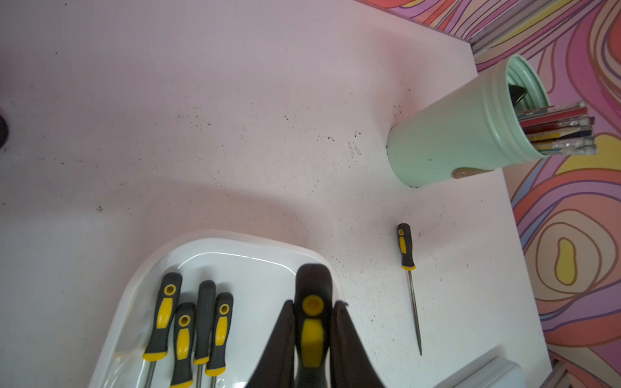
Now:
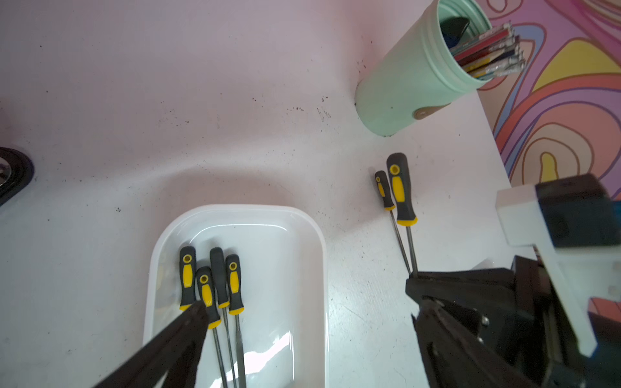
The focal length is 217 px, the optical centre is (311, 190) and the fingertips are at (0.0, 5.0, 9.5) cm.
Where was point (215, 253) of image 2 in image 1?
[205, 289]
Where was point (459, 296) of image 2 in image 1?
out of view
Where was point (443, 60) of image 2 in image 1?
[506, 125]
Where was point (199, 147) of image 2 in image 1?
[215, 155]
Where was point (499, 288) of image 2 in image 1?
out of view
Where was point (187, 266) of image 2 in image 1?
[167, 300]
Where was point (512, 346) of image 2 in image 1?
out of view
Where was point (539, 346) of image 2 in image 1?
out of view
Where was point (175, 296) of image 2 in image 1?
[141, 337]
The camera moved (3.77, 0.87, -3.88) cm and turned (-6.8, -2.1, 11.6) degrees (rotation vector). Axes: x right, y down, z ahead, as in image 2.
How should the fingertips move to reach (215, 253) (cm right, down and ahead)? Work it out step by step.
In image 1: (205, 289)
Lens distortion: small
Corrected for the turn = (205, 289) rotated by (6.8, 2.1, -11.6) degrees = (238, 275)
Shift in x = 238 - 215 = 23 px
Pixels from centre = 238 - 311 = -73 px
Depth = (focal length * move right - pixels from centre * move ahead) / shift = (217 * 3.77 - (-73) * (-3.88)) / 23 = (818.09 - 283.24) / 23 = 534.85 / 23 = 23.3 cm
Right of the camera ~ -10.4 cm
Down from the camera ~ 6.3 cm
From the fingertips = (right, down, depth) - fingertips = (-10.4, 6.3, 23.3) - (0.0, 5.0, 9.5) = (-10.4, 1.3, 13.8) cm
Is that point where the fingertips would close? no
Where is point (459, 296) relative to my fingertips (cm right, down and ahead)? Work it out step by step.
In image 1: out of view, so can't triangulate
Depth ~ 18.9 cm
Right of the camera ~ 12.9 cm
Down from the camera ~ 8.7 cm
From the fingertips = (right, down, depth) - fingertips = (12.9, 8.7, 18.9) - (0.0, 5.0, 9.5) = (12.9, 3.7, 9.4) cm
Is that point where the fingertips would close? no
